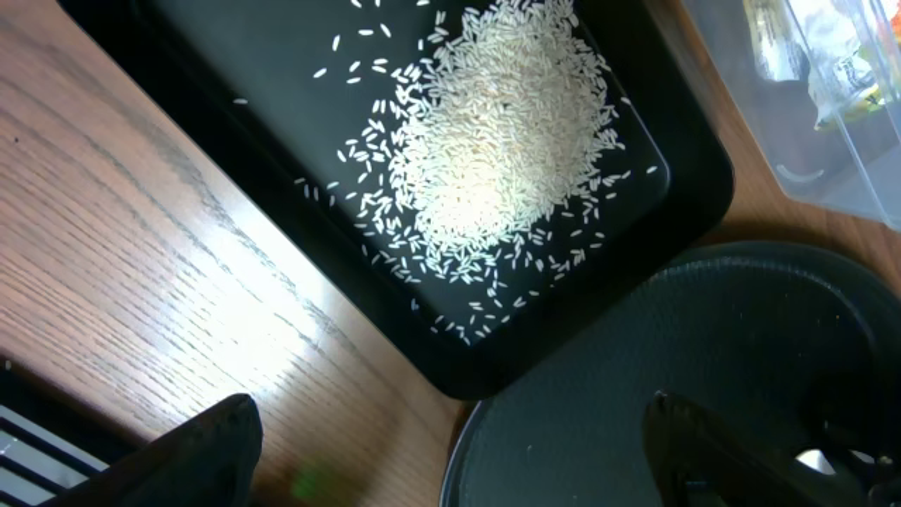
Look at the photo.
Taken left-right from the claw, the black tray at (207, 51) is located 117 mm left.
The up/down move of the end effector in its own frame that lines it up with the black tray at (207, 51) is 64 mm up.
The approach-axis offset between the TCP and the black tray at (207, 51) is 164 mm.
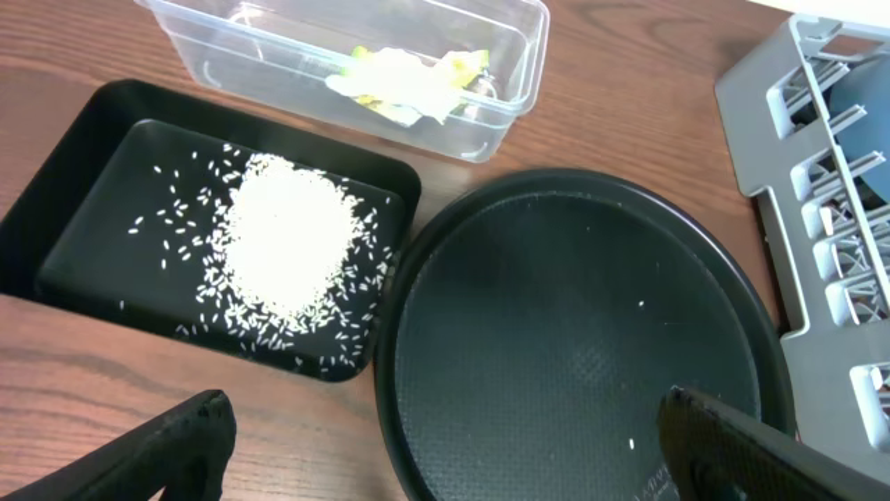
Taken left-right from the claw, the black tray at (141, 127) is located 273 mm left.
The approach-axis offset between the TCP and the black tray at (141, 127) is 330 mm.
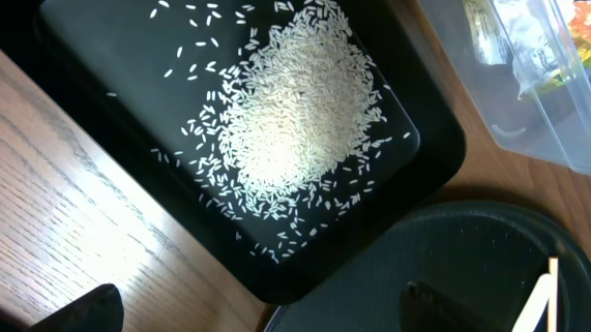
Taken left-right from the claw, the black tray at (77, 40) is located 121 mm left.
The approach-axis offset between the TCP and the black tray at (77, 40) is 164 mm.
